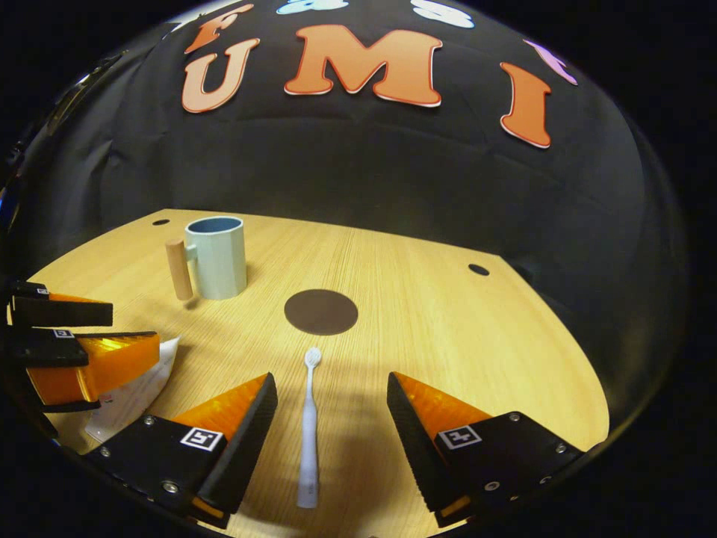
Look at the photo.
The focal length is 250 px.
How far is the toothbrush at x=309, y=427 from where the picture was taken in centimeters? 13.0
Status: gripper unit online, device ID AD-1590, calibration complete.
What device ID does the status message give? The device ID is AD-1590.
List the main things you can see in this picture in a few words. Mug, toothbrush, brown disc, table, letters
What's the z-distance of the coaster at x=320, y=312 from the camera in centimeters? 25.5
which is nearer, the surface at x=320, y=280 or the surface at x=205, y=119 surface at x=320, y=280
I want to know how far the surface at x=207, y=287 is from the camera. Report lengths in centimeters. 22.6
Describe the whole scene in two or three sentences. A light wooden table holds a pale blue mug with a wooden handle, a dark brown round disc and a pale toothbrush lying between two black and orange gripper fingers. Behind the table is a black backdrop with large orange letters spelling UMI, and more colourful letters are partly visible above them.
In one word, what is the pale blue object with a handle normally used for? Drinking
